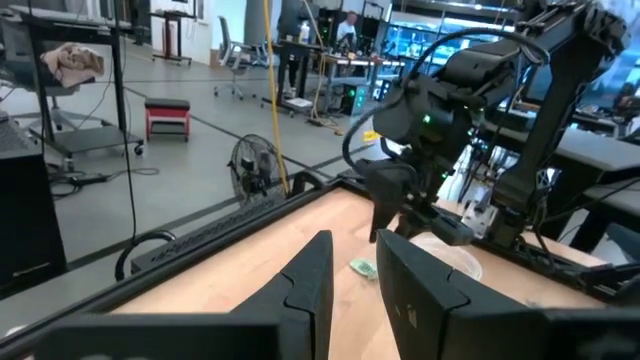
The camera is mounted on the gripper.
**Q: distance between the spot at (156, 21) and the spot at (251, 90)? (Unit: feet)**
7.2 ft

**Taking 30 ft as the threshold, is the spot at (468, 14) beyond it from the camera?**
nope

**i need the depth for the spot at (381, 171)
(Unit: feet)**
1.3 ft

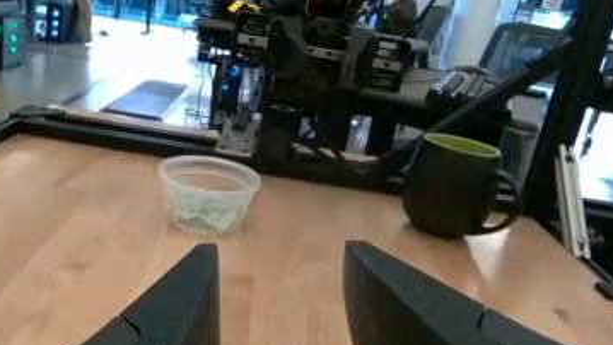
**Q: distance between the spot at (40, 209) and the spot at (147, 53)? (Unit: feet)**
15.7 ft

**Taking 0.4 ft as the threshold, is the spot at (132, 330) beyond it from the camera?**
nope

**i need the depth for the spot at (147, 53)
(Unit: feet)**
16.5 ft

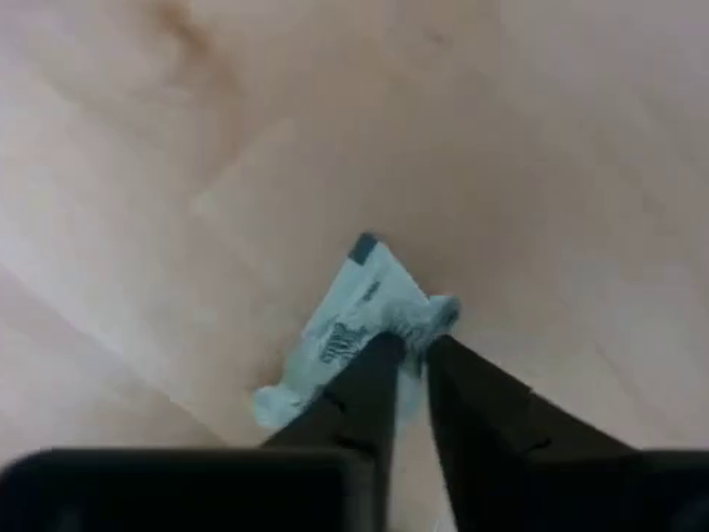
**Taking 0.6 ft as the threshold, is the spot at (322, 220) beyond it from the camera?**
nope

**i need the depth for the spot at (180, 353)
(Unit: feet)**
0.3 ft

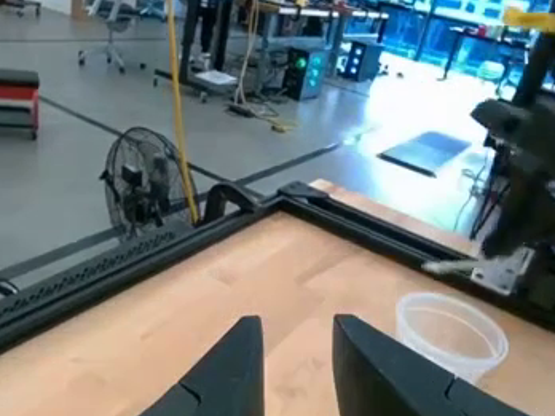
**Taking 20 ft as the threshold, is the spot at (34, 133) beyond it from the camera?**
nope

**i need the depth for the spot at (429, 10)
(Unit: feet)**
16.3 ft

